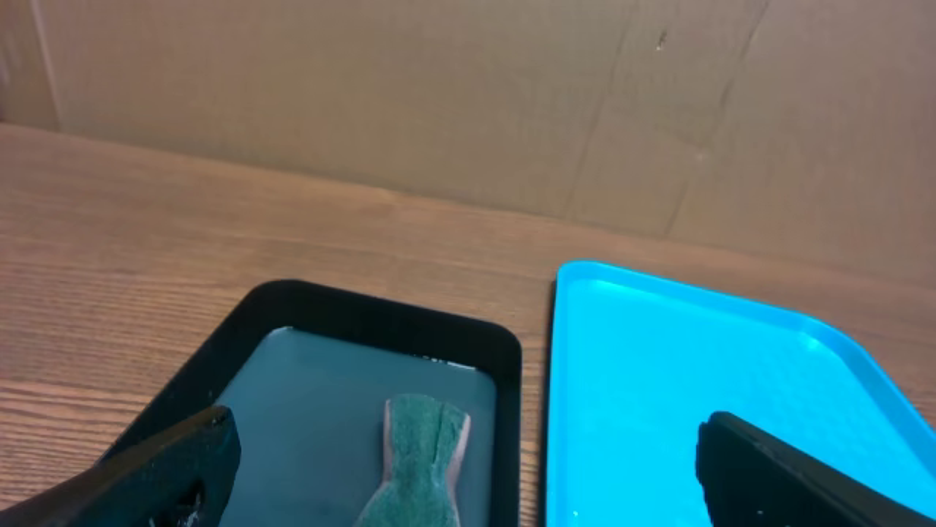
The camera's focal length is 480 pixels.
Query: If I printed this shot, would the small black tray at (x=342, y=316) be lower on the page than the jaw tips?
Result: No
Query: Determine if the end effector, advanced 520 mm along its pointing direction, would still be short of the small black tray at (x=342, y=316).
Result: No
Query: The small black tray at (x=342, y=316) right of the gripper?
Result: No
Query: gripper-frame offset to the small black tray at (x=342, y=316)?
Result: Left by 90 mm, down by 108 mm, forward by 214 mm
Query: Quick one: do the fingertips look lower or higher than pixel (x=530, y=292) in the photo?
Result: Lower
